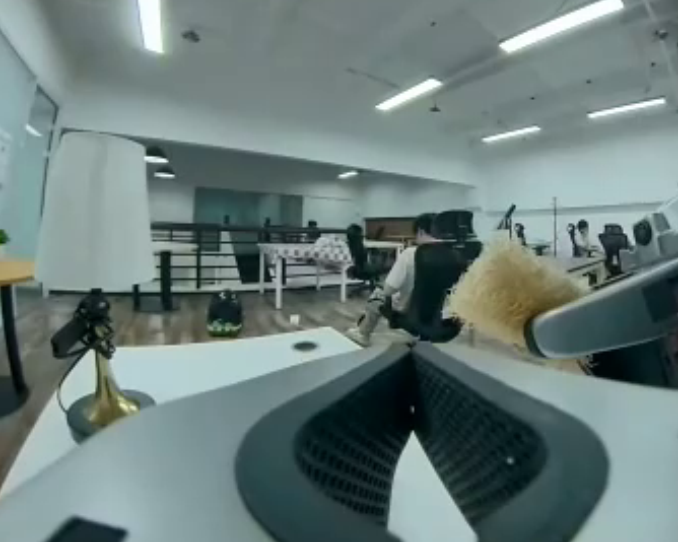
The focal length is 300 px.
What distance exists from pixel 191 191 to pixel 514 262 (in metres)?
6.914

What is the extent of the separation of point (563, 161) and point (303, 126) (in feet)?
17.011

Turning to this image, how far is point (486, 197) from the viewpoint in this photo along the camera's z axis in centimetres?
636.3

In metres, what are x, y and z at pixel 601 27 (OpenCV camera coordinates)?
(3.062, -2.782, 2.020)

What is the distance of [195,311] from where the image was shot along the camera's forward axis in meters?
3.692

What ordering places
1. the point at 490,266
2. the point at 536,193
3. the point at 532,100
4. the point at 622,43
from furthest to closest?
1. the point at 536,193
2. the point at 532,100
3. the point at 622,43
4. the point at 490,266

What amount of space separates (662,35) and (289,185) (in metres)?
6.442

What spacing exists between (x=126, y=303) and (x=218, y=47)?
3.770 meters

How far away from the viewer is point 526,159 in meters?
5.459

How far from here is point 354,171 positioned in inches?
245.26

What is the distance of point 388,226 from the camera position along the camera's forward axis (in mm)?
6422

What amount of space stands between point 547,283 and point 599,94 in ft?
19.938

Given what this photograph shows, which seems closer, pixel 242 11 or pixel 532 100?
pixel 242 11

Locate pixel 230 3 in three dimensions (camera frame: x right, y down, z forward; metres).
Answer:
(-1.543, -3.166, 2.896)

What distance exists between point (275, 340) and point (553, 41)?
4.526 meters

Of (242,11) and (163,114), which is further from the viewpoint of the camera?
(163,114)

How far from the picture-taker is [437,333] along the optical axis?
2013 mm

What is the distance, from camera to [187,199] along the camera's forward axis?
610.5 centimetres

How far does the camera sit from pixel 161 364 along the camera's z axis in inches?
24.61

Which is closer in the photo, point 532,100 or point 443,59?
point 443,59

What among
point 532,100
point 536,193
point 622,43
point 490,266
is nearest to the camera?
point 490,266

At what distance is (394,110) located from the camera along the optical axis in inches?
215.77

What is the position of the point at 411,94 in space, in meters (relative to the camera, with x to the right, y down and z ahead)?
(0.898, -2.323, 3.522)
